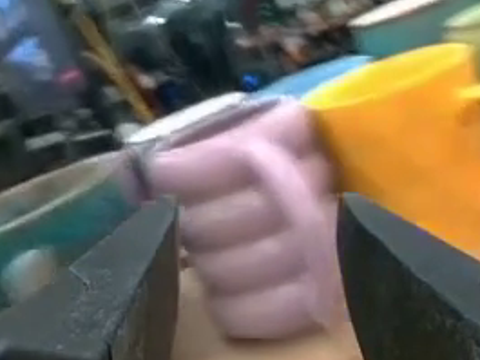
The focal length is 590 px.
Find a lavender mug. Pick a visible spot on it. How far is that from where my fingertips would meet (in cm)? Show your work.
Where the fingertips would meet: pixel (266, 215), depth ≈ 10.9 cm
Lavender mug: pixel (250, 221), depth ≈ 26.7 cm
Ahead = object depth − fingertip depth = 26.7 − 10.9 = 15.8 cm
Right of the fingertips ≈ 0.8 cm
Down from the fingertips ≈ 3.0 cm
Total distance = √(ahead² + right² + down²) = √(15.8² + 0.8² + 3.0²) = 16.1 cm
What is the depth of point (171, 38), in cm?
470.6
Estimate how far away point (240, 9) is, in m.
4.680
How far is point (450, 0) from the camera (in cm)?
36.8
